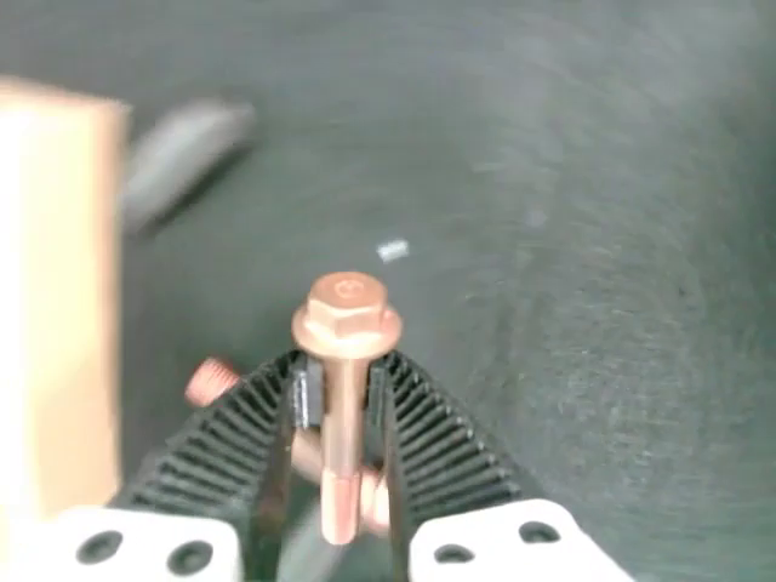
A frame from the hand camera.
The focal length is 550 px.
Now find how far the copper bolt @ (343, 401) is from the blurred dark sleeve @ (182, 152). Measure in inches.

Estimated: 3.3 inches.

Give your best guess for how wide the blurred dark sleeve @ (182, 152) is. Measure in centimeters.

Best guess: 2.2 centimeters.

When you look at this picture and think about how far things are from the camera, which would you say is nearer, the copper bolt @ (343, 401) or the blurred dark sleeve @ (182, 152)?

Looks like the copper bolt.

